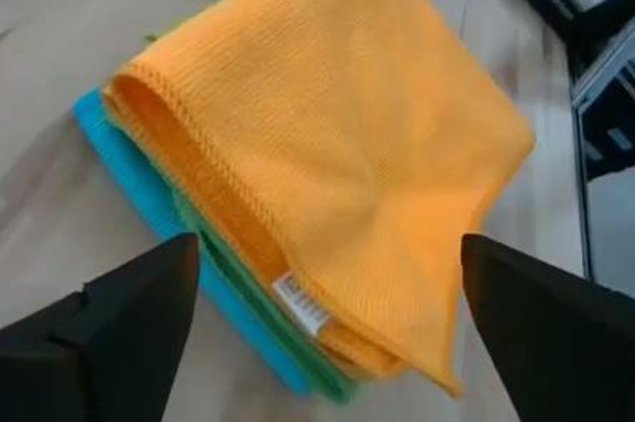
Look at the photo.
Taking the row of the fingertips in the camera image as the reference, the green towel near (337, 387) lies below it.
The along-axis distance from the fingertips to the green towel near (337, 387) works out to 0.041 m.
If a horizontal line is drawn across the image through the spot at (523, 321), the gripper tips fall above it.
